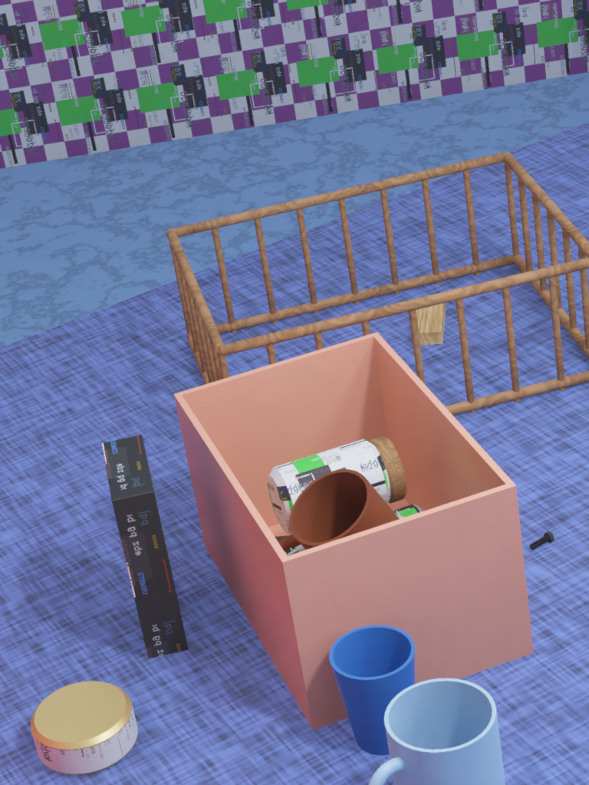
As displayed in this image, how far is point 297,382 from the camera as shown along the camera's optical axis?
1789 mm

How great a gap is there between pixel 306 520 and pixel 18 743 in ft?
1.007

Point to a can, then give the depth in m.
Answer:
(83,727), 1.580 m

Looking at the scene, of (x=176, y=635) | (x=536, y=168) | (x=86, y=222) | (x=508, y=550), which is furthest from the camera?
(x=86, y=222)

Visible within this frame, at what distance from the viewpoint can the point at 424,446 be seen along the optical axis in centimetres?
174.2

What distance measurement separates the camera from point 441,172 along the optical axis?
2.162 meters

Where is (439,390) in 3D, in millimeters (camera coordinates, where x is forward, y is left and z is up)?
(2026, -152, 2)

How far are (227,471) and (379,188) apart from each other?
2.028ft

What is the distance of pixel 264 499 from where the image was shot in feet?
6.014

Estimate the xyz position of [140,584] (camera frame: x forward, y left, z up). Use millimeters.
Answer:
(1665, 132, -165)

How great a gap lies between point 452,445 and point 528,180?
1.754 ft

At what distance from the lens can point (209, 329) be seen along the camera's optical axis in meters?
1.915

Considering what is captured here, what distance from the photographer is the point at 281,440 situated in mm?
1810

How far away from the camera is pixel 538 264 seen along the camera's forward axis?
213.9 centimetres

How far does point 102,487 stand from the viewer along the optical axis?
195.9 cm

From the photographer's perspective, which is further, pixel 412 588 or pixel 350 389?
pixel 350 389

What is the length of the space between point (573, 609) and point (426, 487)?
184mm

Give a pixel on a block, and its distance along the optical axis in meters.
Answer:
(431, 324), 2.118 meters

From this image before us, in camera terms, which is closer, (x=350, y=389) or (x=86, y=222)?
(x=350, y=389)
